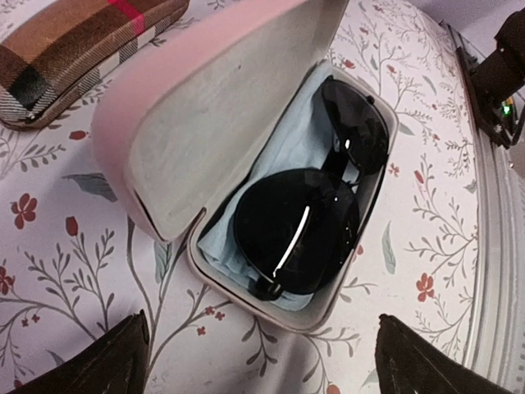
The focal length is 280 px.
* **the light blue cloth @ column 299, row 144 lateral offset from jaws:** 0.8 inches to the right
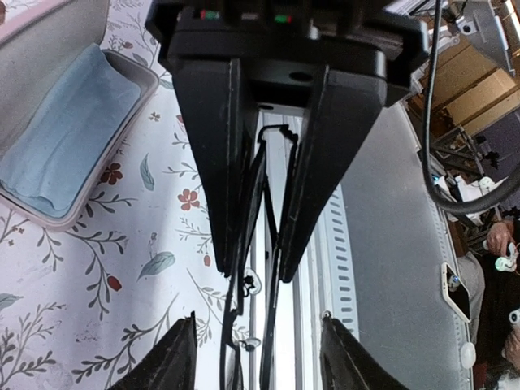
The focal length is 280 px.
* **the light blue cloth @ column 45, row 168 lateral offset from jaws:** 5.4 inches to the left
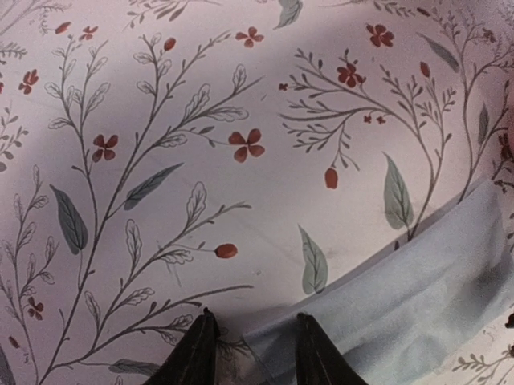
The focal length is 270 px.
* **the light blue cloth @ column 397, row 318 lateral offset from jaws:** 2.3 inches to the right
